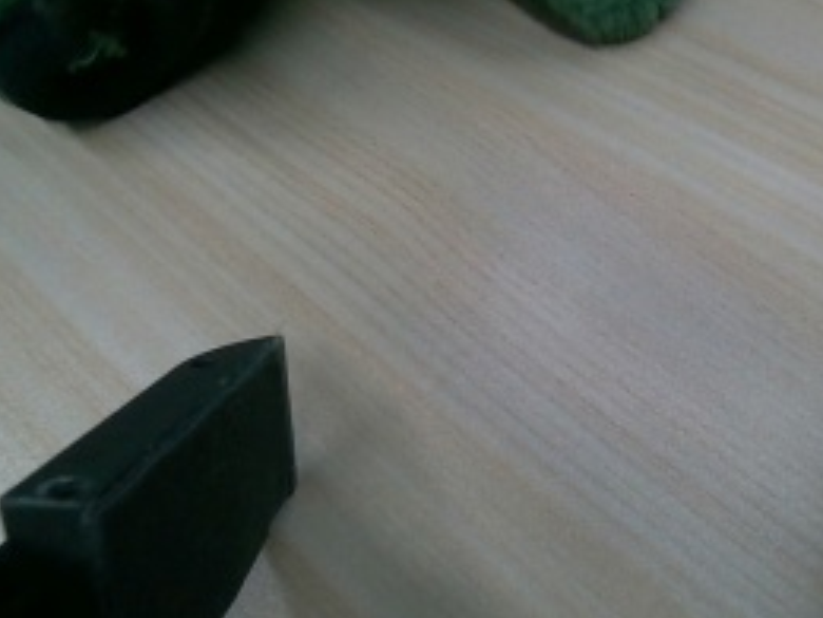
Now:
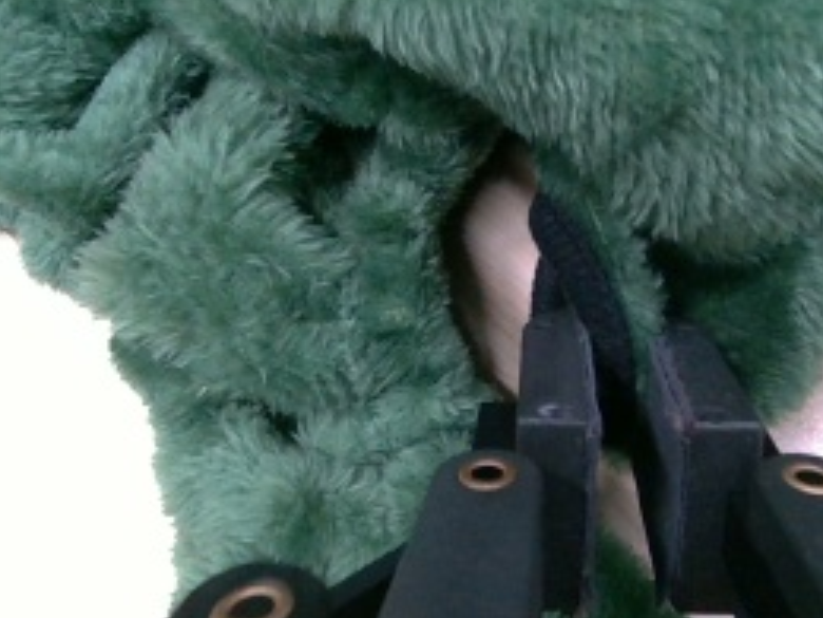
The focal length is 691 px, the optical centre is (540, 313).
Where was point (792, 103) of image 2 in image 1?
out of view
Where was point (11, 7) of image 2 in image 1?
out of view
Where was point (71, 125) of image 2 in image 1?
out of view
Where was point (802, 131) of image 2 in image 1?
out of view
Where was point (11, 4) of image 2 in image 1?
out of view
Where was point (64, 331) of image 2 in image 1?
out of view
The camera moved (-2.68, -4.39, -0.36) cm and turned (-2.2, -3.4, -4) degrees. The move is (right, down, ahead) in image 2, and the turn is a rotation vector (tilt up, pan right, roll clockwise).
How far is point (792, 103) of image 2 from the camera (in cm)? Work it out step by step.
In image 1: out of view, so can't triangulate
Estimated depth ~ 7.0 cm
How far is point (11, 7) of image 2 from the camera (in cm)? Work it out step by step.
In image 1: out of view, so can't triangulate
Estimated depth ~ 10.9 cm
